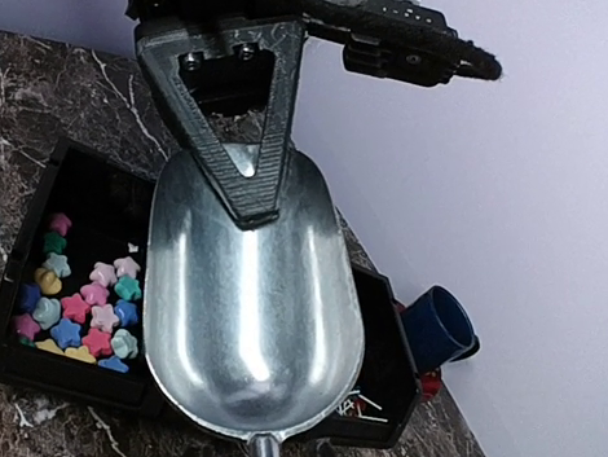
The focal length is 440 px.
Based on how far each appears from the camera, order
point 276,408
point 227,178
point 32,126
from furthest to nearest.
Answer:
point 32,126, point 227,178, point 276,408

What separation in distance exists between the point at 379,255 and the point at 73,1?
603 mm

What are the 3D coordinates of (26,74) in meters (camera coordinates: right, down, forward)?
(-0.319, -0.183, 0.424)

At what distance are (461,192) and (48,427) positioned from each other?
1.900 feet

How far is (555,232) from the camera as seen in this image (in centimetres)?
53.1

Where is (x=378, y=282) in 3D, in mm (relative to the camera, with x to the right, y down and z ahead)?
(80, 58, 470)

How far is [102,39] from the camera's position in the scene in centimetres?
59.4

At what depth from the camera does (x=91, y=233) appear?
350 mm

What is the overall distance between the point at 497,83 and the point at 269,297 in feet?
1.866

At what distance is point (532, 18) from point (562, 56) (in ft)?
0.242

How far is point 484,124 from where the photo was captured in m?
0.596

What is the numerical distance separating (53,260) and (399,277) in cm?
50.8

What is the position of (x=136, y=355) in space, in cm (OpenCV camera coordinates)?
(-12.2, 9.4, 30.0)

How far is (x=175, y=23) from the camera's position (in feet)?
0.499

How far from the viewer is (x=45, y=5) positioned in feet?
1.612

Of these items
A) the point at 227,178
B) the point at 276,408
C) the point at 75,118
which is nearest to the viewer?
the point at 276,408

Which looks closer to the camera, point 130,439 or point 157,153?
point 130,439

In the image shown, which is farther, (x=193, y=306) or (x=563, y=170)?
(x=563, y=170)

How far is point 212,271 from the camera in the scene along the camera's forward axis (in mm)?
151

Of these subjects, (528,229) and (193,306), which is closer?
(193,306)

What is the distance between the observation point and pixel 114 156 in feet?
1.456

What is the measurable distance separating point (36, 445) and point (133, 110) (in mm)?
422

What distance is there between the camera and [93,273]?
1.050ft
